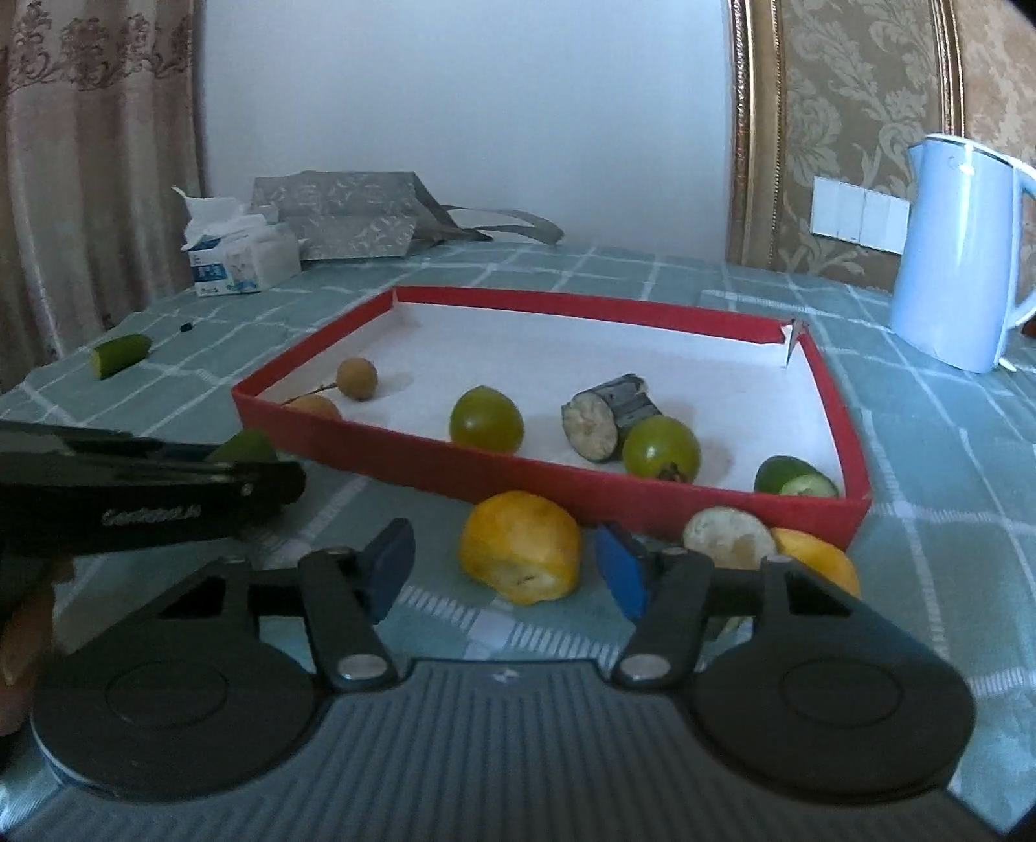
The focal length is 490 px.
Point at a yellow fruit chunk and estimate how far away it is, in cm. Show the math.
Pixel: (519, 542)
Opposite edges: (471, 514), (577, 580)
Apparent size = sqrt((577 - 471)^2 + (580 - 514)^2) = 125 px
True size: about 4.3 cm
Distance = focal length * true size / apparent size = 490 * 4.3 / 125 = 16.9 cm
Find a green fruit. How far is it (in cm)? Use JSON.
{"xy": [660, 448], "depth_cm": 19.2}
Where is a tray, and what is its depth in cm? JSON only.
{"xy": [757, 393], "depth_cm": 27.1}
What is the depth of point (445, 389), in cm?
29.1
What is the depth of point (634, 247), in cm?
77.6
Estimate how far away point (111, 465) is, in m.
0.111
